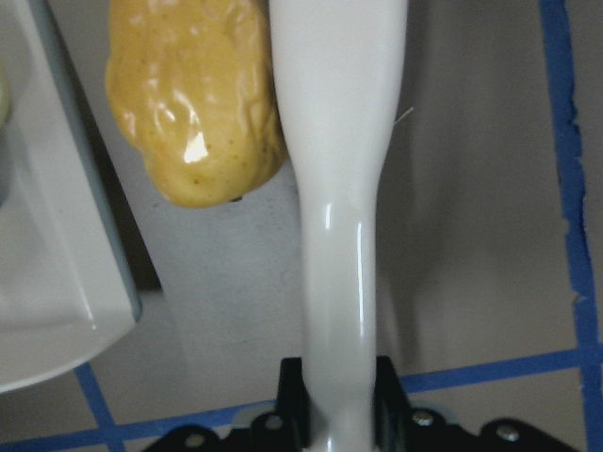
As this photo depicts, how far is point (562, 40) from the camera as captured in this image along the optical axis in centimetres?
16.1

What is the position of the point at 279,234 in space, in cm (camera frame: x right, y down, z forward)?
(-1.0, 0.3, 19.1)

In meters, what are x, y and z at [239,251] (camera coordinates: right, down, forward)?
(-0.028, 0.011, 0.195)

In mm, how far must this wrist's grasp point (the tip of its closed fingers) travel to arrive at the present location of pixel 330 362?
39

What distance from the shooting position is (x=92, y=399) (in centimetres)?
22.4

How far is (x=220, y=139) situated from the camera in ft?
0.43

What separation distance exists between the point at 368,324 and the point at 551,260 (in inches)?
4.14

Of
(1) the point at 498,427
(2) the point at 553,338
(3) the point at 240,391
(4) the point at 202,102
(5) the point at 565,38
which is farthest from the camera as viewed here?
(3) the point at 240,391

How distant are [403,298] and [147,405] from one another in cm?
14.0

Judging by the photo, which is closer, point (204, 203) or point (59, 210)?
point (204, 203)

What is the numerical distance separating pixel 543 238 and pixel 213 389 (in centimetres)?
16.7

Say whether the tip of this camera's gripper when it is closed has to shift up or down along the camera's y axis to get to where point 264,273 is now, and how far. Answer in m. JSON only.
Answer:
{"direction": "up", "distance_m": 0.037}

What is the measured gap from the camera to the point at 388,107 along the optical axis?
12.1 centimetres

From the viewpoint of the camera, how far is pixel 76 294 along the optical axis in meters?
0.21

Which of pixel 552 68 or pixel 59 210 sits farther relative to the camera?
pixel 59 210

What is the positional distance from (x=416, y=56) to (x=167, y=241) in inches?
5.12

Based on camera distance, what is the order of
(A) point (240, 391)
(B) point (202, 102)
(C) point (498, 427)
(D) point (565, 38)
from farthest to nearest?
(A) point (240, 391), (D) point (565, 38), (B) point (202, 102), (C) point (498, 427)

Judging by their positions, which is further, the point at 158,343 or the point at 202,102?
the point at 158,343

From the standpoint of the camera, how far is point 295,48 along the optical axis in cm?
11.7

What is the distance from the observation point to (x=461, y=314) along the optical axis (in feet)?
0.64

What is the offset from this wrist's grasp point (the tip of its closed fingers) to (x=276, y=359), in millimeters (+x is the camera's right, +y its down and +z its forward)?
(-25, 5, 48)

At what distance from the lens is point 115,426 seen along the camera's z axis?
0.747ft

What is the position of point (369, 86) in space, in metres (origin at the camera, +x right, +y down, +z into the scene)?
(0.018, -0.038, 0.117)

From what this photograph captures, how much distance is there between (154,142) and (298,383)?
8.7 centimetres

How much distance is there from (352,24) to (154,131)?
0.07 m

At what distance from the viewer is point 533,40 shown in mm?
162

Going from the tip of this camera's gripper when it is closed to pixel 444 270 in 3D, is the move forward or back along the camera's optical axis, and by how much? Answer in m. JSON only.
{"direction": "forward", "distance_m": 0.029}
